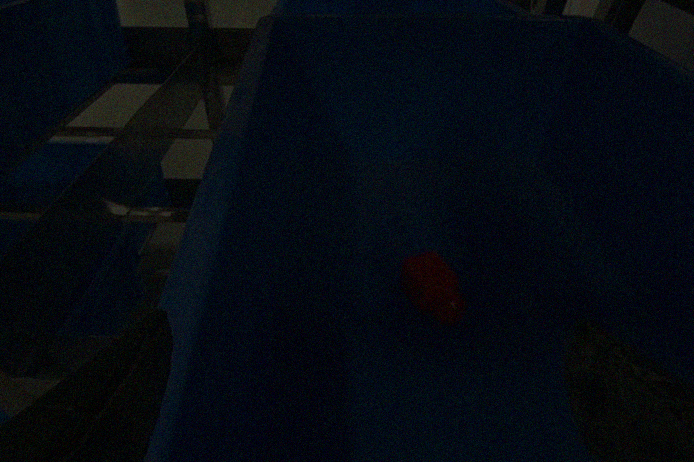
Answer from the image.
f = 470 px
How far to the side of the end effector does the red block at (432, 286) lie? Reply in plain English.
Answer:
My estimate is 2.8 inches to the right.
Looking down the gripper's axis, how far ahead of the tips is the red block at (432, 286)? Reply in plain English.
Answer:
Close to 8.6 inches.
